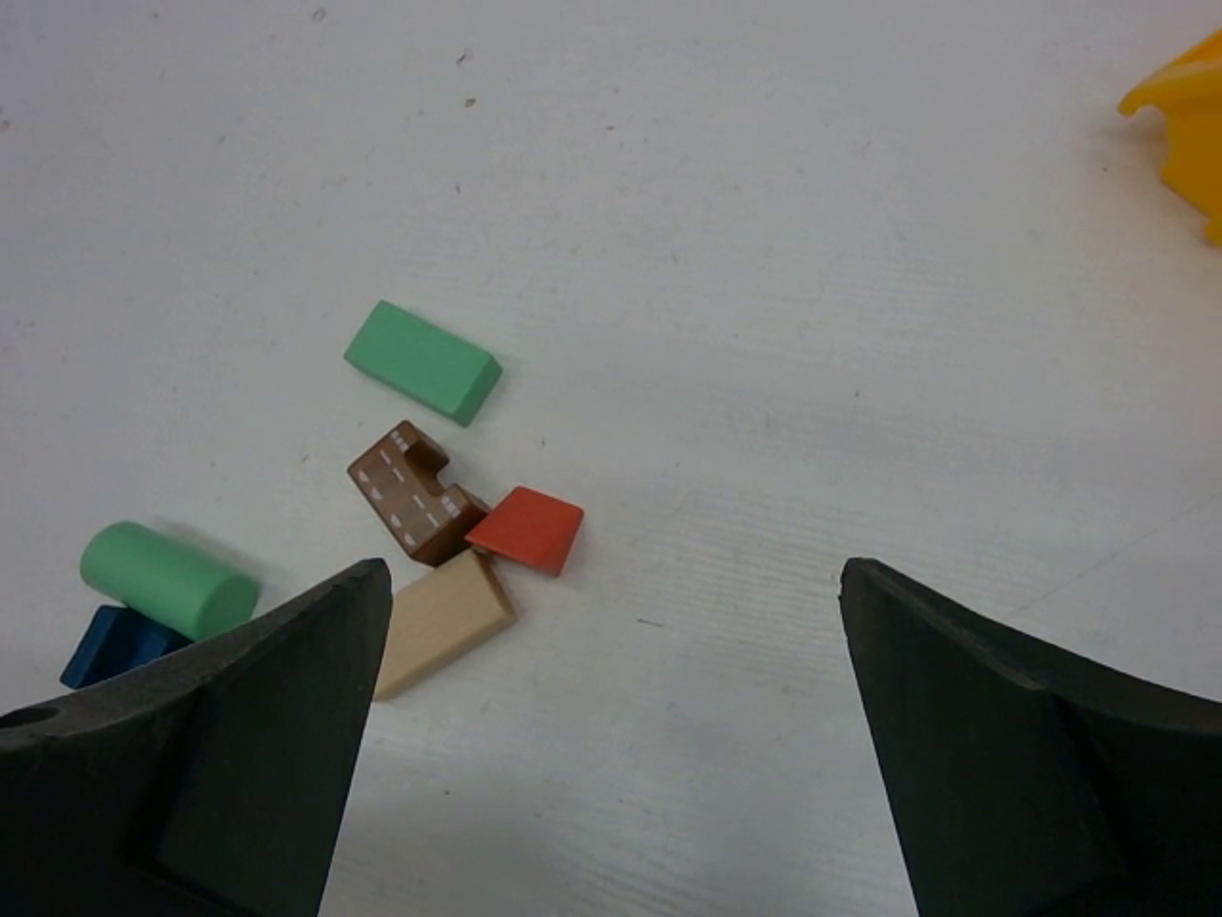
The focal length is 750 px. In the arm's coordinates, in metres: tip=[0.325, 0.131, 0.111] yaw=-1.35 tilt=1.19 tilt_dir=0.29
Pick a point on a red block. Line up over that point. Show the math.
Red block: pixel (531, 526)
Going straight down, the gripper lands at: (679, 625)
Error right in the picture: about -0.051 m
Error up in the picture: about 0.034 m
Picture right, in the arm's axes = (cos(yaw), sin(yaw)) = (cos(-1.35), sin(-1.35)) = (0.219, -0.976)
Picture up, in the arm's axes = (-sin(yaw), cos(yaw)) = (0.976, 0.219)
Move = error right * picture right + error up * picture up = -0.051 * (0.219, -0.976) + 0.034 * (0.976, 0.219) = (0.022, 0.057) m
Goal = tip + move = (0.325, 0.131) + (0.022, 0.057) = (0.347, 0.188) m
Distance to move = sqrt(0.022^2 + 0.057^2) = 0.061 m
Already lined up (within 0.02 m)? 0.061 >= 0.02, so no
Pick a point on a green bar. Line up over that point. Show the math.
Green bar: pixel (396, 348)
Going straight down, the gripper lands at: (679, 625)
Error right in the picture: about -0.108 m
Error up in the picture: about 0.105 m
Picture right, in the arm's axes = (cos(yaw), sin(yaw)) = (cos(-1.35), sin(-1.35)) = (0.219, -0.976)
Picture up, in the arm's axes = (-sin(yaw), cos(yaw)) = (0.976, 0.219)
Move = error right * picture right + error up * picture up = -0.108 * (0.219, -0.976) + 0.105 * (0.976, 0.219) = (0.079, 0.128) m
Goal = tip + move = (0.325, 0.131) + (0.079, 0.128) = (0.404, 0.259) m
Distance to move = sqrt(0.079^2 + 0.128^2) = 0.150 m
Already lined up (within 0.02 m)? 0.150 >= 0.02, so no
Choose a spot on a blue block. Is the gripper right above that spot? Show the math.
Blue block: pixel (121, 640)
Going straight down, the gripper lands at: (679, 625)
Error right in the picture: about -0.197 m
Error up in the picture: about -0.006 m
Picture right, in the arm's axes = (cos(yaw), sin(yaw)) = (cos(-1.35), sin(-1.35)) = (0.219, -0.976)
Picture up, in the arm's axes = (-sin(yaw), cos(yaw)) = (0.976, 0.219)
Move = error right * picture right + error up * picture up = -0.197 * (0.219, -0.976) + (-0.006) * (0.976, 0.219) = (-0.049, 0.191) m
Goal = tip + move = (0.325, 0.131) + (-0.049, 0.191) = (0.276, 0.322) m
Distance to move = sqrt((-0.049)^2 + 0.191^2) = 0.197 m
Lined up (within 0.02 m)? 0.197 >= 0.02, so no
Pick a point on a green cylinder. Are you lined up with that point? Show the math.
Green cylinder: pixel (180, 587)
Going straight down, the gripper lands at: (679, 625)
Error right in the picture: about -0.176 m
Error up in the picture: about 0.012 m
Picture right, in the arm's axes = (cos(yaw), sin(yaw)) = (cos(-1.35), sin(-1.35)) = (0.219, -0.976)
Picture up, in the arm's axes = (-sin(yaw), cos(yaw)) = (0.976, 0.219)
Move = error right * picture right + error up * picture up = -0.176 * (0.219, -0.976) + 0.012 * (0.976, 0.219) = (-0.027, 0.174) m
Goal = tip + move = (0.325, 0.131) + (-0.027, 0.174) = (0.298, 0.305) m
Distance to move = sqrt((-0.027)^2 + 0.174^2) = 0.176 m
Lined up (within 0.02 m)? 0.176 >= 0.02, so no
